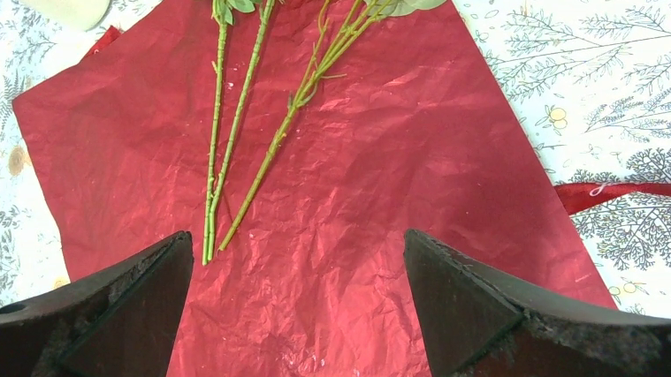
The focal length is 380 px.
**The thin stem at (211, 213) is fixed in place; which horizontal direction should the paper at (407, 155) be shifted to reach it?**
left

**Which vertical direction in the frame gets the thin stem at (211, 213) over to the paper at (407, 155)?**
up

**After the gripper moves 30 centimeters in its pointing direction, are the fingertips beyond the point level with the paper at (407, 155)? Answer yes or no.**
yes

